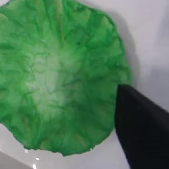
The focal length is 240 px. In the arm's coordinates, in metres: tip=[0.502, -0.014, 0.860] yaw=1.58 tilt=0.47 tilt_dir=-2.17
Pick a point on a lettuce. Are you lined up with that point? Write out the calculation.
Lettuce: pixel (52, 91)
Going straight down, the gripper lands at: (82, 77)
Error right in the image ≈ -0.023 m
Error up in the image ≈ -0.013 m
Image right, in the arm's axes = (cos(yaw), sin(yaw)) = (cos(1.58), sin(1.58)) = (-0.009, 1.000)
Image up, in the arm's axes = (-sin(yaw), cos(yaw)) = (-1.000, -0.009)
Move = error right · image right + error up · image up = -0.023 · (-0.009, 1.000) + (-0.013) · (-1.000, -0.009) = (0.013, -0.023) m
Target = tip + move = (0.502, -0.014) + (0.013, -0.023) = (0.515, -0.037) m
Length of the move = √(0.013² + (-0.023)²) = 0.026 m
Lined up (within 0.02 m)? 0.026 ≥ 0.02, so no
